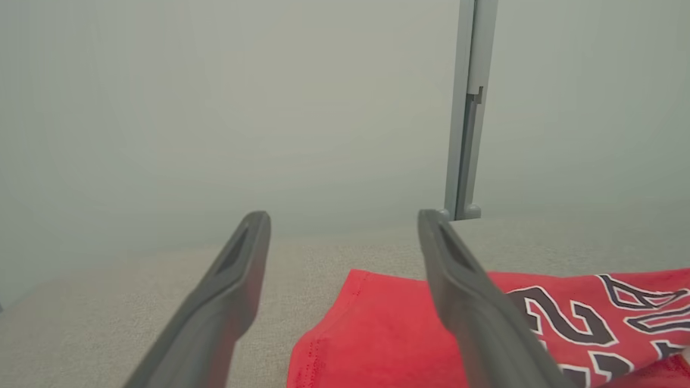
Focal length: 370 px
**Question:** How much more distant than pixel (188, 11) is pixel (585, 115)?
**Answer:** ~18.7 centimetres

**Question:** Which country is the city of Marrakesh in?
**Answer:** Marrakesh is in Morocco.

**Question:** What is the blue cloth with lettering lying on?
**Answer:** The cloth is red, and it's on a pale greyish surface.

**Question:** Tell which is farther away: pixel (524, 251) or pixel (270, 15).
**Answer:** Pixel (270, 15)

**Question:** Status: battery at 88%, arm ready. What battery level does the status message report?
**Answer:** The status message reports a battery level of 88%.

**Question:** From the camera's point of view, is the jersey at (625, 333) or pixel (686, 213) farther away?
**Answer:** Pixel (686, 213)

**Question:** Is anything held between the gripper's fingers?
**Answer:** No, the fingers are open and nothing is held between them.

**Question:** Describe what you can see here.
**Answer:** A red piece of fabric with black and white lettering lies on a pale, greyish surface. Behind it is a plain, pale backdrop with a grey vertical post towards the right. Two dark gripper fingers reach in from the bottom of the view.

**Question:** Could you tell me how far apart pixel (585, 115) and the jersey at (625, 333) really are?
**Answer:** ~68.4 centimetres

